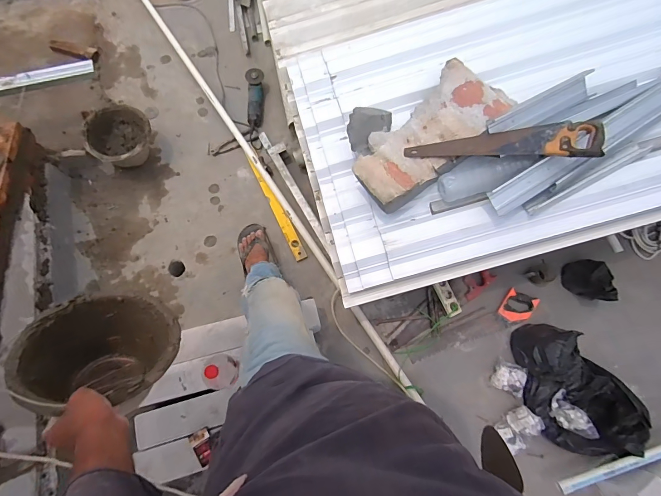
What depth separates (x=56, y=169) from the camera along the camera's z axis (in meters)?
1.37

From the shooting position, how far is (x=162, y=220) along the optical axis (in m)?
1.45

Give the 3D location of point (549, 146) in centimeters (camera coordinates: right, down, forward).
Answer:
(57.8, -26.8, 94.7)

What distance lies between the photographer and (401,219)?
42.89 inches

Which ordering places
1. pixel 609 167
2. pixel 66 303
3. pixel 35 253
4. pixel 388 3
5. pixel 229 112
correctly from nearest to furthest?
pixel 66 303, pixel 609 167, pixel 35 253, pixel 388 3, pixel 229 112

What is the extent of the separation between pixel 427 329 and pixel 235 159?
1.05m

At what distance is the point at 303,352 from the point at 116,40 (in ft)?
6.18

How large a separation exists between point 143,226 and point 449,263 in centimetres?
116.7

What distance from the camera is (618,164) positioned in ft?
3.33

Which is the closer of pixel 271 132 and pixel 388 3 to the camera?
pixel 388 3

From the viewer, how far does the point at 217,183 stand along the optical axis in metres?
1.51

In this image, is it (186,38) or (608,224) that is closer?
(608,224)

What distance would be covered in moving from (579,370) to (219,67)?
1949 millimetres

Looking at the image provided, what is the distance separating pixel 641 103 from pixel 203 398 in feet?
4.97

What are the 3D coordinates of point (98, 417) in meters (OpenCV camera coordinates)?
(-0.316, 0.231, 0.488)

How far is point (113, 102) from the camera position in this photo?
5.272ft

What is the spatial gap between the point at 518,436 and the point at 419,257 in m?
0.72

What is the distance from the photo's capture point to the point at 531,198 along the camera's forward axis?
99.5 cm

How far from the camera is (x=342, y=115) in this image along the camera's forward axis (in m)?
1.21

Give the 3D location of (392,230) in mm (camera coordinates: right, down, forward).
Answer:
(187, -54, 1078)

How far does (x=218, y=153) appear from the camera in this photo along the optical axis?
5.065ft

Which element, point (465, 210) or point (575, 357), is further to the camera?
point (575, 357)

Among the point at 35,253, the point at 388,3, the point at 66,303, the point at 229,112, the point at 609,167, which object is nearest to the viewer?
the point at 66,303
